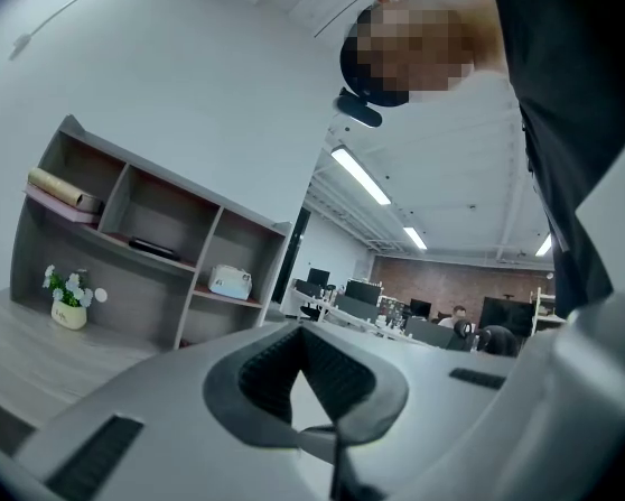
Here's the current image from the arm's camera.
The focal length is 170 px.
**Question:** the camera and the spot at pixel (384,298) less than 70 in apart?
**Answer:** No.

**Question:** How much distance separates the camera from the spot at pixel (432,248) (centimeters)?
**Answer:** In camera coordinates, the spot at pixel (432,248) has a depth of 450.9 cm.

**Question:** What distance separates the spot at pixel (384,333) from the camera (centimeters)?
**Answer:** From the viewpoint of this photo, the spot at pixel (384,333) is 197.5 cm away.

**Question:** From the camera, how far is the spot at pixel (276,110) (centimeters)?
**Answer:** The estimated depth of the spot at pixel (276,110) from the camera is 65.2 cm.

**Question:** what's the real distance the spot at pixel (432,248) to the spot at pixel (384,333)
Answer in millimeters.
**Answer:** Straight-line distance, the spot at pixel (432,248) to the spot at pixel (384,333): 3825 mm.

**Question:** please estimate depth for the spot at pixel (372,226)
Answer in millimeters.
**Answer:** The spot at pixel (372,226) lies at roughly 4207 mm from the camera.

